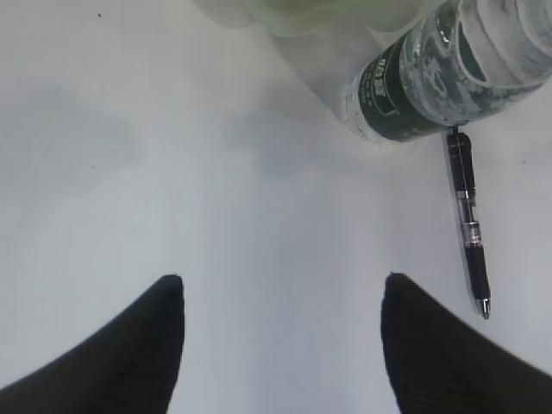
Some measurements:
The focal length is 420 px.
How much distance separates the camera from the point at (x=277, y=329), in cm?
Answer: approx. 28.4 cm
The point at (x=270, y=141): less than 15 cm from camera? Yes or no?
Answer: no
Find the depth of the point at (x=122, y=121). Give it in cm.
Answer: approx. 27.0 cm
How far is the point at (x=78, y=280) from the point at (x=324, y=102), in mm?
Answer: approx. 198 mm
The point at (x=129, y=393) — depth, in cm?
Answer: approx. 8.1 cm
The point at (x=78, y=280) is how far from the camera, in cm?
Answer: approx. 26.0 cm
